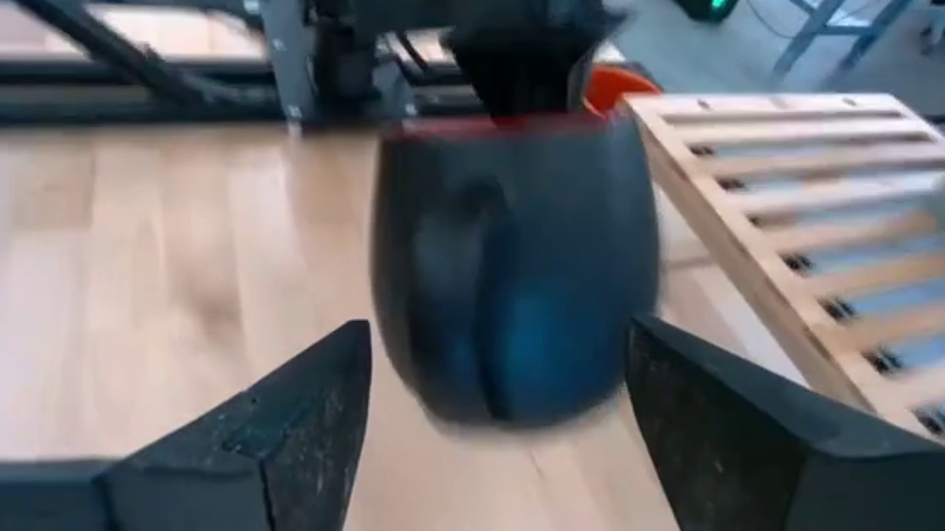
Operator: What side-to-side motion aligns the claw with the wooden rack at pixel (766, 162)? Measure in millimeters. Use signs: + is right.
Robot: 176
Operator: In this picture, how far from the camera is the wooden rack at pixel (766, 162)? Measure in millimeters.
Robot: 314
